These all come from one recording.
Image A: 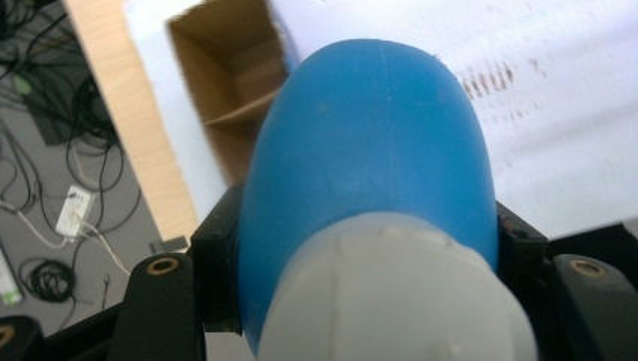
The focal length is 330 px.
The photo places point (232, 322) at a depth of 89 mm.
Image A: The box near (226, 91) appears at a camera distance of 412 mm.
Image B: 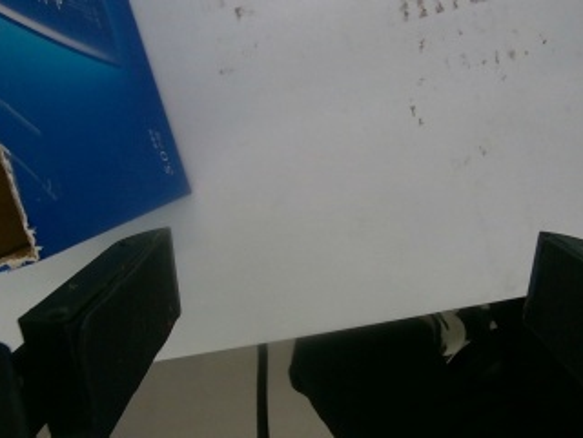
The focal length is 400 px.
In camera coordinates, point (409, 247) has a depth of 312 mm.
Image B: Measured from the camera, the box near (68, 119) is 196 mm away.
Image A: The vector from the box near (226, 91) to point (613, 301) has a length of 413 mm.
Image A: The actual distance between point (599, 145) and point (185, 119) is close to 580 mm.
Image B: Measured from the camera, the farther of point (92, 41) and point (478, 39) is point (478, 39).
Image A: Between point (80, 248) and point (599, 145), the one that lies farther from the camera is point (80, 248).
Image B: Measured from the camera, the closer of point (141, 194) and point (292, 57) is point (141, 194).
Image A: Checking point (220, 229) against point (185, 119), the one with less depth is point (220, 229).
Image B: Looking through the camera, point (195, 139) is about 312 mm away.
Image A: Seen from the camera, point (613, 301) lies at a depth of 65 mm.
